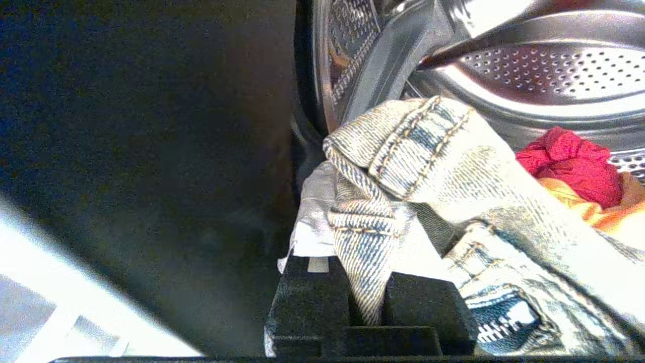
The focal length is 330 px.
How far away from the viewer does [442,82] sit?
57.0 centimetres

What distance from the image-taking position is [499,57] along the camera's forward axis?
534 millimetres

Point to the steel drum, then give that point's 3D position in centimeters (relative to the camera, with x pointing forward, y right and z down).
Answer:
[529, 66], at (52.5, 33.7, -18.9)

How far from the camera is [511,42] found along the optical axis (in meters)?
0.52

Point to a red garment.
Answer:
(569, 161)

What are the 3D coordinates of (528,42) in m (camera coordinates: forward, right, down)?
(0.514, 0.329, -0.224)

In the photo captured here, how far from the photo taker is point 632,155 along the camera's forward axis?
1.519 feet

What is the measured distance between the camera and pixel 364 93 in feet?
1.34

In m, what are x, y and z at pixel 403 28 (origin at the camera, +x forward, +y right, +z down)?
(0.474, 0.117, -0.226)

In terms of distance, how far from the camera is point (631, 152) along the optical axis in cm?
46.6

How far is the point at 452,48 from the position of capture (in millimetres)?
545

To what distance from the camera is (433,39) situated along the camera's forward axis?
0.50 meters
